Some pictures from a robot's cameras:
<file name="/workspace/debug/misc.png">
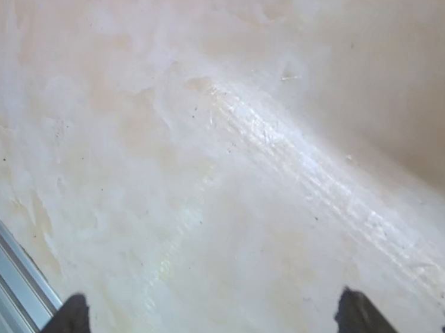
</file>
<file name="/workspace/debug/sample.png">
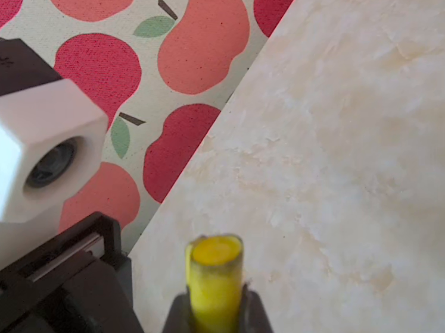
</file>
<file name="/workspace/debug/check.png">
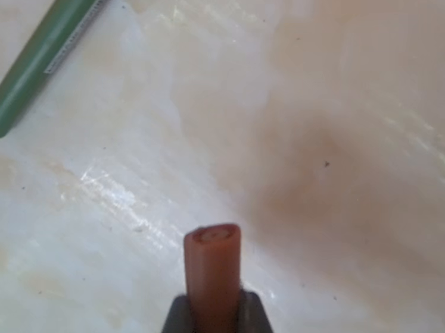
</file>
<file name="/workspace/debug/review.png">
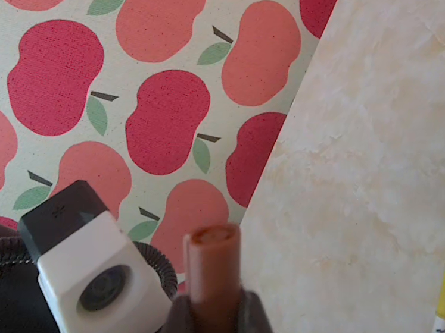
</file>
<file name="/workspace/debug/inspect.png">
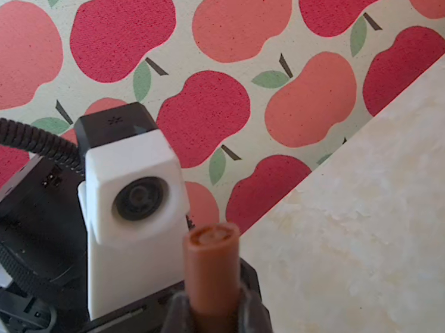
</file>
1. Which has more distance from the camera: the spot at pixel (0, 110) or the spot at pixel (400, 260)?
The spot at pixel (0, 110).
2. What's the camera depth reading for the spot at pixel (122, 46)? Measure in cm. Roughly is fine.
64 centimetres.
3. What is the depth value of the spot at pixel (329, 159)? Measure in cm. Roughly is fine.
70 centimetres.
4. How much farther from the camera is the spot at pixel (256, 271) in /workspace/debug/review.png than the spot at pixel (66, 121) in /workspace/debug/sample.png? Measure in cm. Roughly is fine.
55 centimetres.
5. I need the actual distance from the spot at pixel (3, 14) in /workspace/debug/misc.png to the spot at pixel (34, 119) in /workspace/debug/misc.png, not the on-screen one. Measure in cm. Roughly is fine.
6 centimetres.
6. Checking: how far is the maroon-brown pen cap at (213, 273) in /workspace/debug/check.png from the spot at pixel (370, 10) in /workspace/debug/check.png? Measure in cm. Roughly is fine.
8 centimetres.
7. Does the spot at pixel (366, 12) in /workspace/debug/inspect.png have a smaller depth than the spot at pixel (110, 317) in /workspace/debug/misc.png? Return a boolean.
False
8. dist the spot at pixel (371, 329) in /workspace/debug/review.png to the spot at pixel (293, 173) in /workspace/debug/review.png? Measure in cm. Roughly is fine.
25 centimetres.
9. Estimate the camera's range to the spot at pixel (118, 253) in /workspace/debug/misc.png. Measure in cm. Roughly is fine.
22 centimetres.
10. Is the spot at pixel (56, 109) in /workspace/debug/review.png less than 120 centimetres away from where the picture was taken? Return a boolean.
True
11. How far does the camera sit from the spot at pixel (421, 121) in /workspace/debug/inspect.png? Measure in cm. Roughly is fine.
60 centimetres.
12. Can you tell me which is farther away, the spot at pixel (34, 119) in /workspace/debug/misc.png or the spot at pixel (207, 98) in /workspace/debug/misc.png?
The spot at pixel (34, 119) in /workspace/debug/misc.png.
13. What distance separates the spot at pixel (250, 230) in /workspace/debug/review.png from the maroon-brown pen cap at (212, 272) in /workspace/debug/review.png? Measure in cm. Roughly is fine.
62 centimetres.
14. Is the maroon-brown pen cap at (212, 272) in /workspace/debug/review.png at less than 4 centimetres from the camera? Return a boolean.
False
